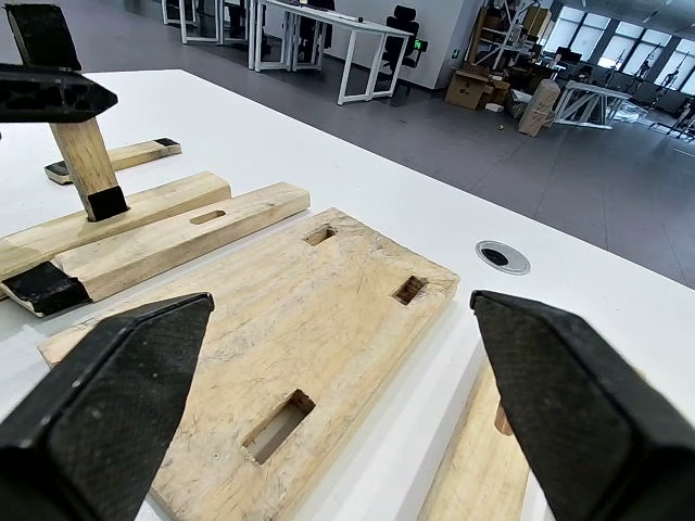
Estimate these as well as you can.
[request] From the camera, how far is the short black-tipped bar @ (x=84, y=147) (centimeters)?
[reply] Its depth is about 21.4 cm.
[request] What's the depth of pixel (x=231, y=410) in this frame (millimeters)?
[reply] Close to 154 mm.
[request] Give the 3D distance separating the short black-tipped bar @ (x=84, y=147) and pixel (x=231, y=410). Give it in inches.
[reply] About 7.8 in, straight-line.
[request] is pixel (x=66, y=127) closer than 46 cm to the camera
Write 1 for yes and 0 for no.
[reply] 1
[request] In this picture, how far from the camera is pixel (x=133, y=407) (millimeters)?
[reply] 65 mm, roughly.
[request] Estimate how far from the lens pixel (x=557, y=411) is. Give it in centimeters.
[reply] It's roughly 6.2 cm from the lens.
